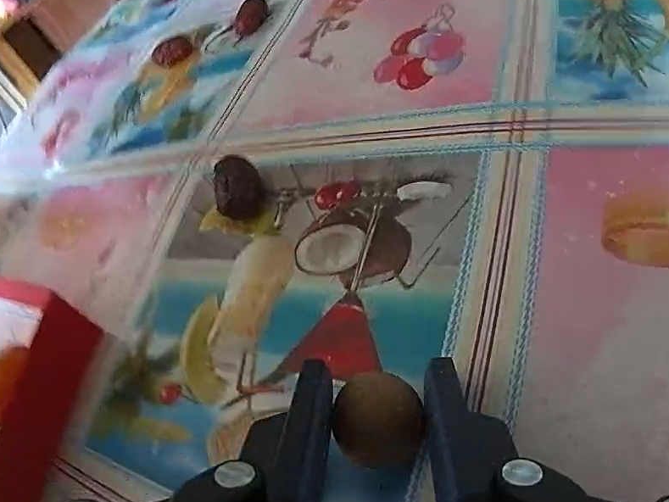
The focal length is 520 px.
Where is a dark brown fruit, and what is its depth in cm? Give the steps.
Position in the image: (239, 192)
Endpoints: (239, 156), (239, 220)
Span in the image = 220 - 156 = 64 px
Actual span ≈ 2.4 cm
Distance from the camera = focal length · actual span / span in the image = 520 · 2.4 / 64 = 19.5 cm
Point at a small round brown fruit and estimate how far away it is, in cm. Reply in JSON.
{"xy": [376, 414], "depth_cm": 11.1}
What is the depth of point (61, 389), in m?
0.168
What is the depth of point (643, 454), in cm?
9.9
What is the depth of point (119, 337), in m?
0.184
